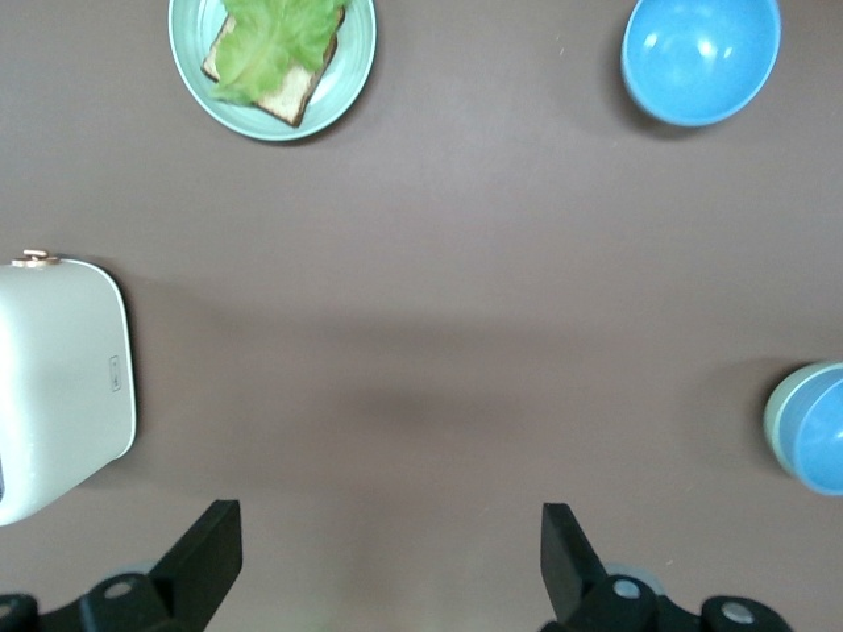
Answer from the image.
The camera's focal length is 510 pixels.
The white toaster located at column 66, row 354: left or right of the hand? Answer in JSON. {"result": "left"}
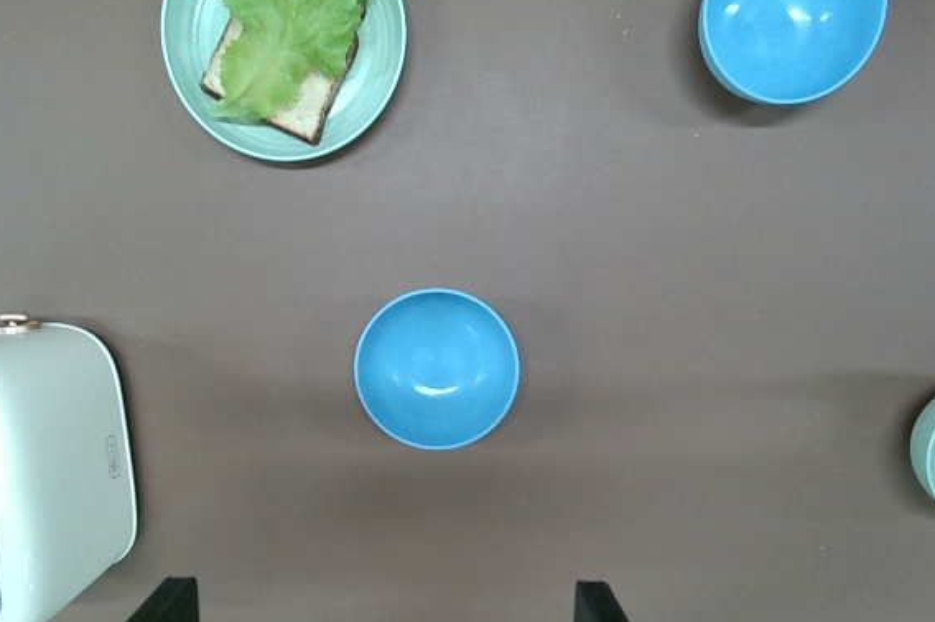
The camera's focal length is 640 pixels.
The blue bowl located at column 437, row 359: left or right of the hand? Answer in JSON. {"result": "right"}
